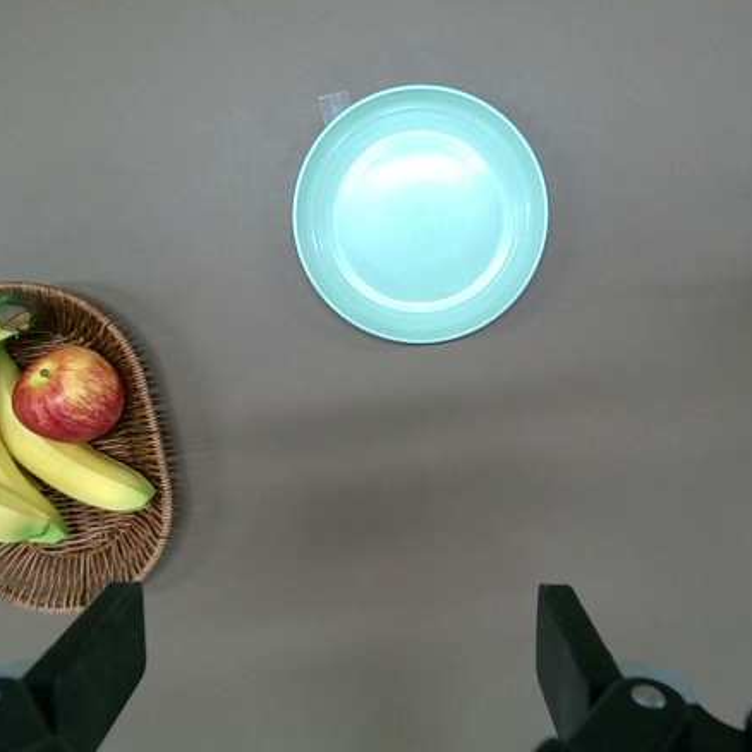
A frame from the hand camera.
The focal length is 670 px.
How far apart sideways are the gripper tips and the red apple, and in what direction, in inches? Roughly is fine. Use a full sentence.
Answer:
The sideways correction needed to align the end effector with the red apple is 9 inches to the left.
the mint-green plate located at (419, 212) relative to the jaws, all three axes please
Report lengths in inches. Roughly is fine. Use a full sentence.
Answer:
In the end effector's own frame, reaching the mint-green plate takes a move of 1 inch to the right, 5 inches up and 15 inches forward.
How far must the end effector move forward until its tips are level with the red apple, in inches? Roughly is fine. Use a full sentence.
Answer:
Ignoring sideways offset, the red apple is ahead of the fingertips along the gripper's axis by 13 inches.
